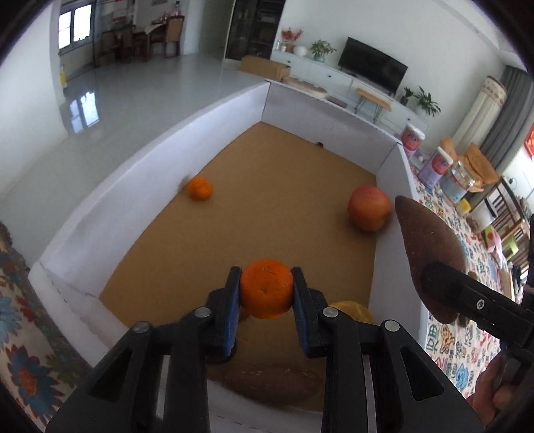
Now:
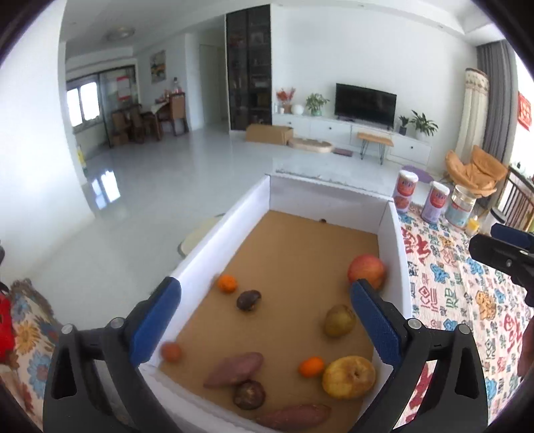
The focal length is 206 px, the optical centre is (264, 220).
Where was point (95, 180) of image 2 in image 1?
[74, 100]
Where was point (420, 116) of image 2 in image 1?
[425, 94]
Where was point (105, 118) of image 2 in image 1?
[95, 38]
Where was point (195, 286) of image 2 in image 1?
[157, 184]
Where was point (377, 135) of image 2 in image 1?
[377, 96]
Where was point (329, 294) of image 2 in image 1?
[323, 223]
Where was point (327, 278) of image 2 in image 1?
[321, 204]
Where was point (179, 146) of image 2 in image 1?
[167, 68]
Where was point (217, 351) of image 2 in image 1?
[175, 278]
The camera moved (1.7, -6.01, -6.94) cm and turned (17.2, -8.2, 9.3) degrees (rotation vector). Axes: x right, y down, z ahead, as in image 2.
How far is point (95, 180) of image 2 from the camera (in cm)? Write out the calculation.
Match in image 1: (74, 100)
Lens distortion: too large to triangulate
Depth ≈ 218.5 cm
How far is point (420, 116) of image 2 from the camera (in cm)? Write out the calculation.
Match in image 1: (425, 94)
Lens distortion: too large to triangulate
Depth ≈ 194.7 cm
